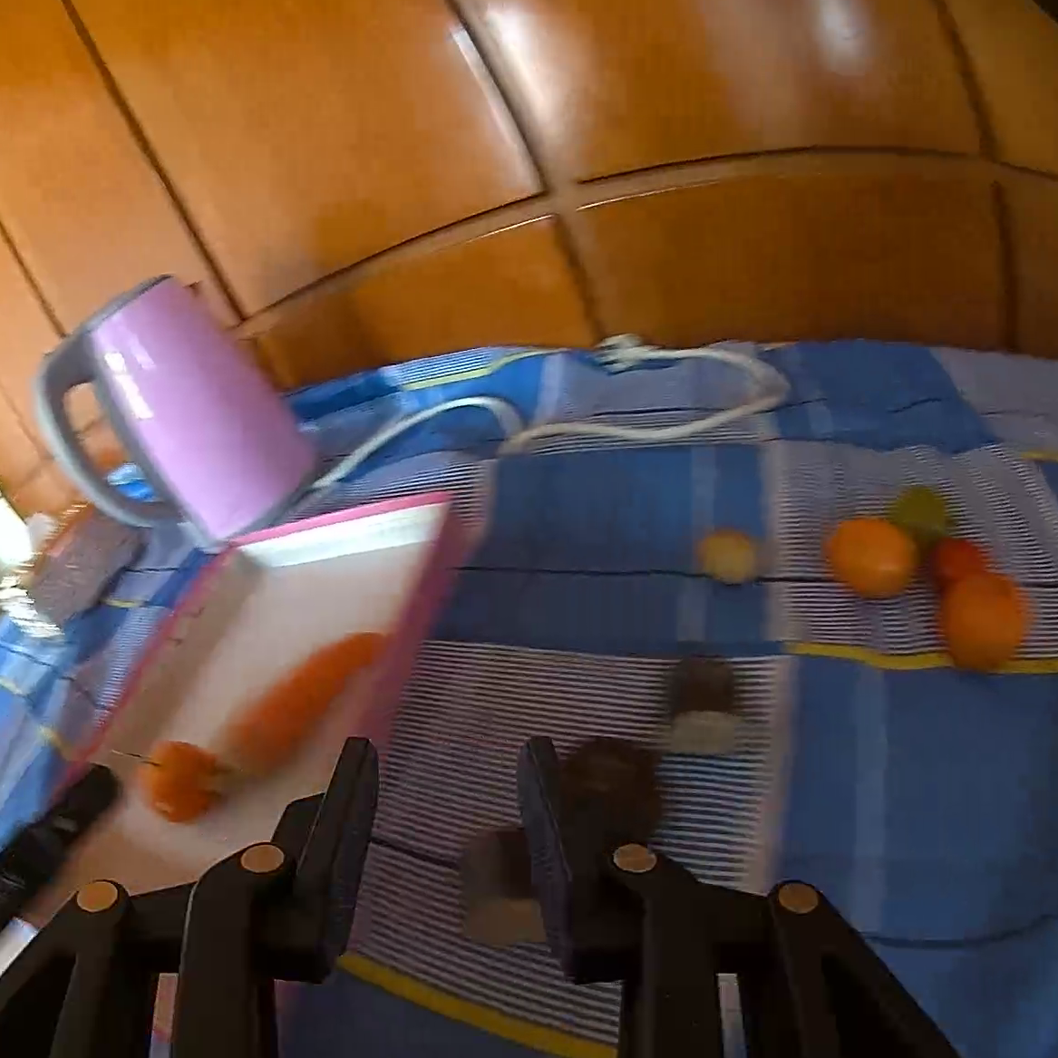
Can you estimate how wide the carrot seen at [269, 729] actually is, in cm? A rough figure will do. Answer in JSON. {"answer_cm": 3}
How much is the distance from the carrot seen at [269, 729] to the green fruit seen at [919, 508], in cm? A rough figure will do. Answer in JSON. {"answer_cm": 31}
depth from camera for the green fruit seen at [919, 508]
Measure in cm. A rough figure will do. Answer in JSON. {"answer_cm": 18}
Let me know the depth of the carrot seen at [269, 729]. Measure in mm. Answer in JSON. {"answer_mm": 234}
